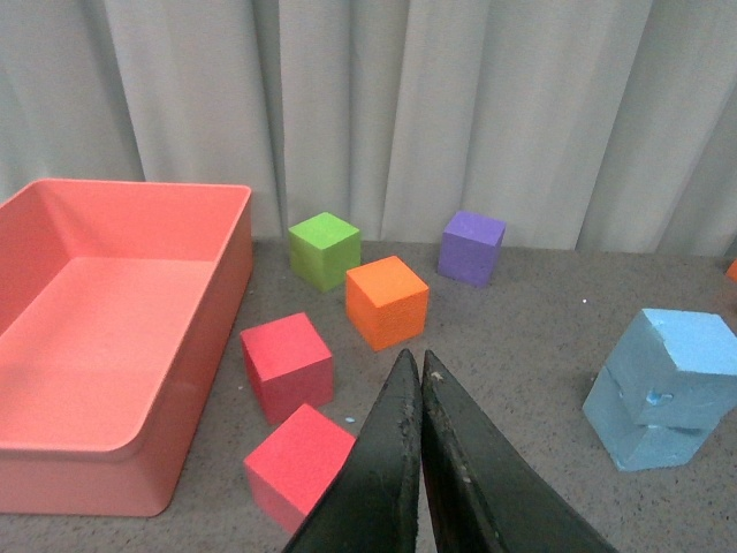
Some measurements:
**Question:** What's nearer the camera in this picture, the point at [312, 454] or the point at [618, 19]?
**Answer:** The point at [312, 454].

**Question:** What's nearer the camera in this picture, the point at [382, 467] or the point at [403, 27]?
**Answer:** The point at [382, 467].

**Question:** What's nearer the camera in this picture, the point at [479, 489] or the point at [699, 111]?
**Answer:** The point at [479, 489].

